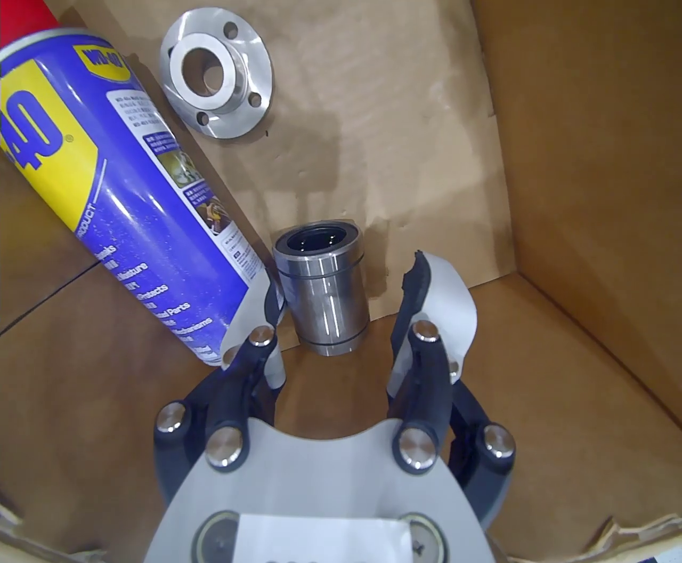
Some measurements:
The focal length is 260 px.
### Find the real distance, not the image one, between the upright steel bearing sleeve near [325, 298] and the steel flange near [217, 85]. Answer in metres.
Roughly 0.126 m

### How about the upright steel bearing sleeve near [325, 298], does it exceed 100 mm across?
No

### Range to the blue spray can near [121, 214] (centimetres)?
Roughly 10.3 cm

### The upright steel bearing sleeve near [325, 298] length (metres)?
Roughly 0.084 m

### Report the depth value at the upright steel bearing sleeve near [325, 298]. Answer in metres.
Roughly 0.140 m

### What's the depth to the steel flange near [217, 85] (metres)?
Roughly 0.127 m

